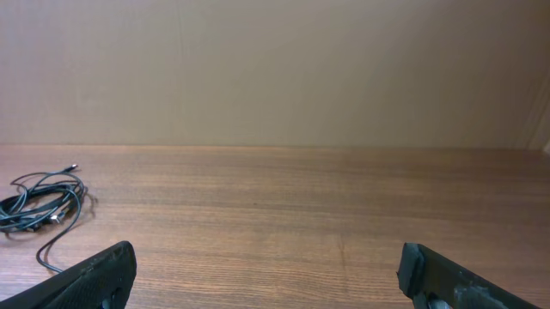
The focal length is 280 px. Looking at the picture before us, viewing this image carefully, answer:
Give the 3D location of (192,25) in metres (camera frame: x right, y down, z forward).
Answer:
(-0.155, -0.249, 0.538)

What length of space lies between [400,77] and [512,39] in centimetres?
20.4

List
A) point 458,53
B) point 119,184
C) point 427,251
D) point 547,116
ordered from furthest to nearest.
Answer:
point 547,116
point 458,53
point 119,184
point 427,251

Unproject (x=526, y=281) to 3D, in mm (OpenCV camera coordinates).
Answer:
(278, 140, 303)

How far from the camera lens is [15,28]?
1.842 ft

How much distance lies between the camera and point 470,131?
60.0cm

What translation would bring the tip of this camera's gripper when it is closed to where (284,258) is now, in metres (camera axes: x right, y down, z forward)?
(0.015, 0.093, 0.242)

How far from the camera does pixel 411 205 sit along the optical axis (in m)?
0.429

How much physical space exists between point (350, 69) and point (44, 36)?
0.626m

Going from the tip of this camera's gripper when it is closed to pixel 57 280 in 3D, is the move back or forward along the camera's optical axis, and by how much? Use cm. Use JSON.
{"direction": "back", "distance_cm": 3.0}

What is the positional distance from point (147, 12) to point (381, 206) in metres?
0.551

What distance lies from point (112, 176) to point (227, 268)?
1.097ft

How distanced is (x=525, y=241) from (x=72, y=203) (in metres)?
0.651

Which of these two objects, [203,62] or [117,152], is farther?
[117,152]

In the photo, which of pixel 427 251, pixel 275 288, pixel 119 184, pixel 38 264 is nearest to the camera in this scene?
pixel 427 251

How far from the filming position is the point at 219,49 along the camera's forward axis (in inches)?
21.85

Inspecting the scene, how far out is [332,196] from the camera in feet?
1.487

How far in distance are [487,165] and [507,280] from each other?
31.5cm

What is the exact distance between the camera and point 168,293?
29.5 centimetres

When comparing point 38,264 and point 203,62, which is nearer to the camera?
point 38,264

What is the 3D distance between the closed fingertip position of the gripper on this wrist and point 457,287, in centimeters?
5.3

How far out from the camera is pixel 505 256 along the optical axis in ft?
1.093

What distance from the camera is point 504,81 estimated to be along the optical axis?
21.63 inches

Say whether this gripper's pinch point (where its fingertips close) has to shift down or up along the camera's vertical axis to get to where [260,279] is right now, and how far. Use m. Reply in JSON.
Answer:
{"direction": "down", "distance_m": 0.106}

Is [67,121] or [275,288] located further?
[67,121]

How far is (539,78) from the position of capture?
54.4 cm

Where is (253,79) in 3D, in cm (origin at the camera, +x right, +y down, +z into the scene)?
(-3.8, -15.4, 57.7)
